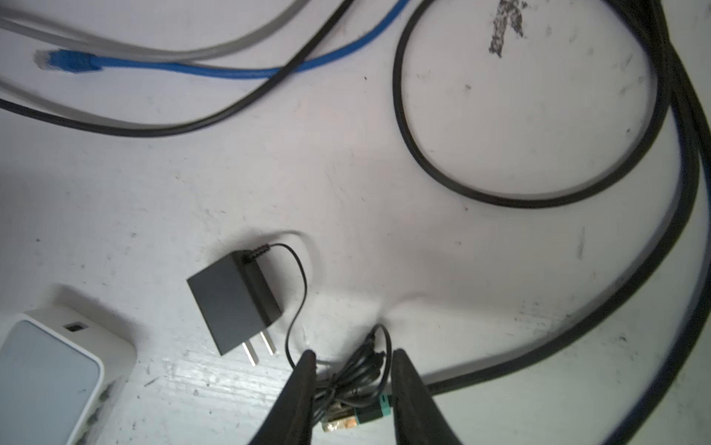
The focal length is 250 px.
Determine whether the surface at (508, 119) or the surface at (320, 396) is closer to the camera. the surface at (320, 396)
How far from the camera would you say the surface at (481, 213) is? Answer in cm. approx. 17.5 cm
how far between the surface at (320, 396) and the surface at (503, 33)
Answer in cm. approx. 26.9 cm
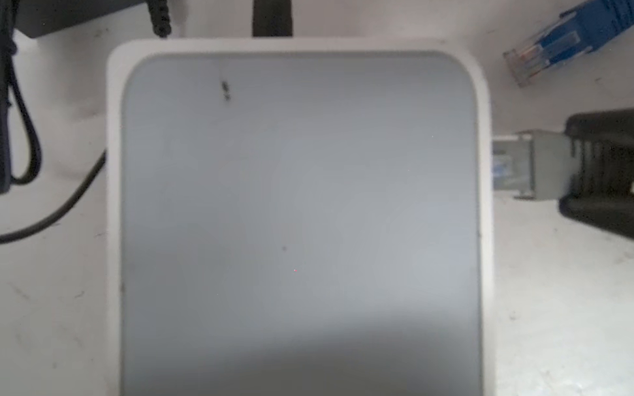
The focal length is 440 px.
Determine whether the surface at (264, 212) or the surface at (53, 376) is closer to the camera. the surface at (264, 212)
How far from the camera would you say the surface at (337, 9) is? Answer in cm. approx. 13.3 cm
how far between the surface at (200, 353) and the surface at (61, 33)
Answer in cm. approx. 10.6 cm
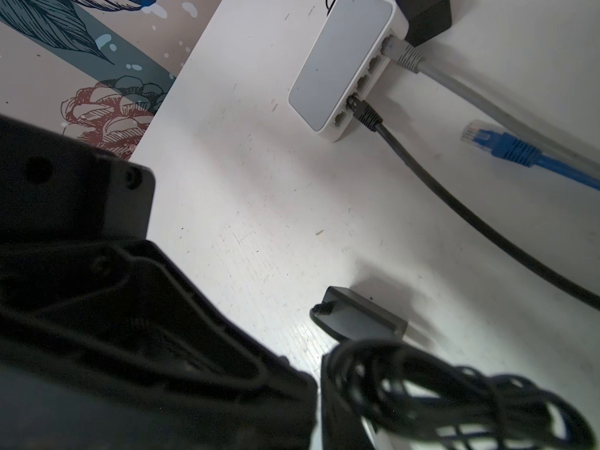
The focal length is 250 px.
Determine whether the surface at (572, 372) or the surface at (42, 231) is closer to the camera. the surface at (42, 231)
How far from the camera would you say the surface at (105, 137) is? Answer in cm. approx. 51.8 cm
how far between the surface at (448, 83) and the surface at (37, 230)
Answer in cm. approx. 22.3 cm
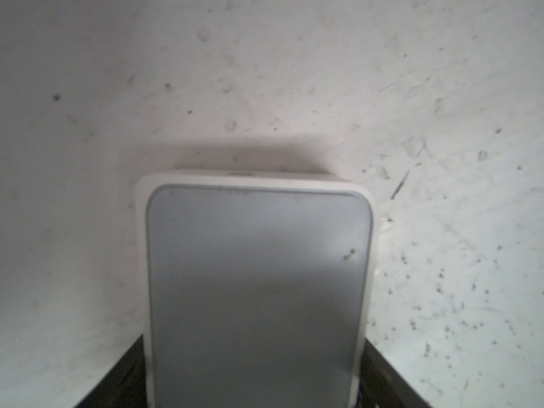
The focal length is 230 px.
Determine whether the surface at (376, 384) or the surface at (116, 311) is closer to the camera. the surface at (376, 384)
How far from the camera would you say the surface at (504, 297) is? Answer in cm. approx. 10.8 cm
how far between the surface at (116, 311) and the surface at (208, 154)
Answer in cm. approx. 7.3 cm
